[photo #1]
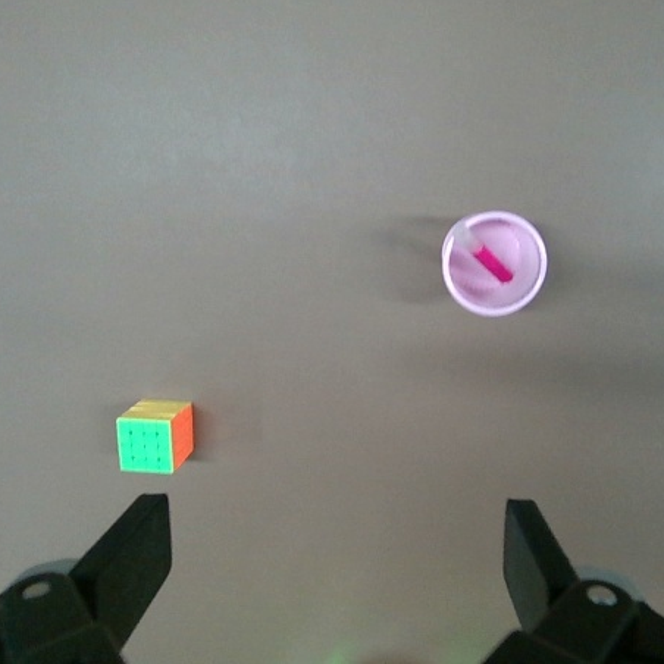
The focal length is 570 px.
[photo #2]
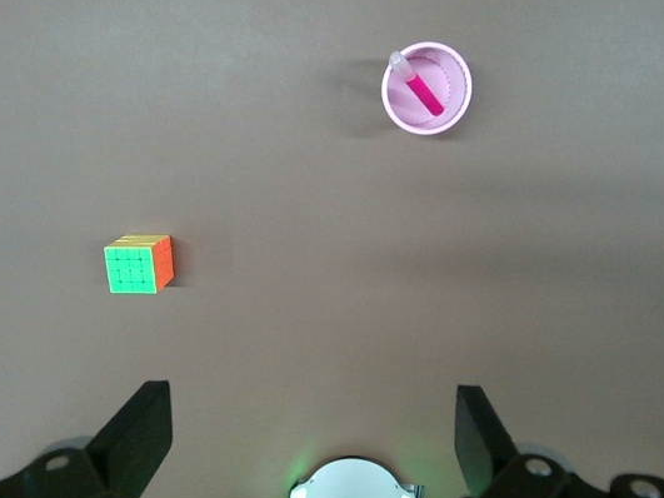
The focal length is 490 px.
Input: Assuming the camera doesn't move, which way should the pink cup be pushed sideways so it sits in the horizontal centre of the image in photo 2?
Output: Left.
